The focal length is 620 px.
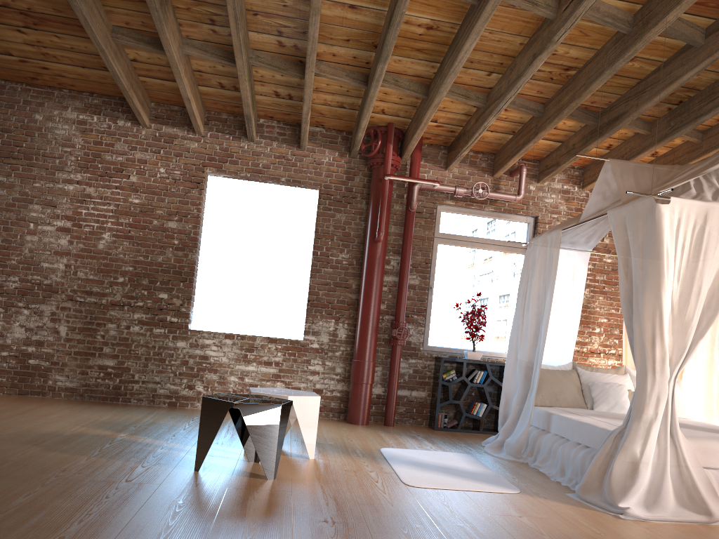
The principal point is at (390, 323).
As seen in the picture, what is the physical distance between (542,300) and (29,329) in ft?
17.7

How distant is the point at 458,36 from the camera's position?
4.90 meters

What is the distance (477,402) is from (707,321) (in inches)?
133

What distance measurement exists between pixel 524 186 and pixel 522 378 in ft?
8.26

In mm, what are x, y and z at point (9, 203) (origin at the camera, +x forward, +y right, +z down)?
(6685, -4117, -1294)

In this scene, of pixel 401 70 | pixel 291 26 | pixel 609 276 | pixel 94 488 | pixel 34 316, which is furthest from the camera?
pixel 609 276

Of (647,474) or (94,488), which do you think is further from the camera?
(647,474)

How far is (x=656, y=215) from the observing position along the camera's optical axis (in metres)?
4.07

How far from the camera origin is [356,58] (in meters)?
5.56

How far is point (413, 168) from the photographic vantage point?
7163 mm

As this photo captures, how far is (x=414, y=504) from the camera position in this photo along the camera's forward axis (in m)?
3.72

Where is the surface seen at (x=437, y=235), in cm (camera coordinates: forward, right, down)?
(753, 56, -106)

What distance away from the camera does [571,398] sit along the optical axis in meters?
5.95

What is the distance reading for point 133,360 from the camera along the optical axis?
270 inches

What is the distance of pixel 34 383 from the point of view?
22.0 feet

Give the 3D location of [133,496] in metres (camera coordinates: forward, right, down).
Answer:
(3.32, -1.37, 0.93)

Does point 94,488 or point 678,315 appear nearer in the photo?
point 94,488

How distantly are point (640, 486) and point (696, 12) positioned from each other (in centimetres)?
338

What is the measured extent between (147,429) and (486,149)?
490 centimetres

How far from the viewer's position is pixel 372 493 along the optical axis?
153 inches

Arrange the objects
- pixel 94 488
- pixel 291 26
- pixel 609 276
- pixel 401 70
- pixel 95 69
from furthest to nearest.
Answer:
1. pixel 609 276
2. pixel 95 69
3. pixel 401 70
4. pixel 291 26
5. pixel 94 488

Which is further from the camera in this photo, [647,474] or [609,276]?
[609,276]

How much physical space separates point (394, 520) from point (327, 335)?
4.05m
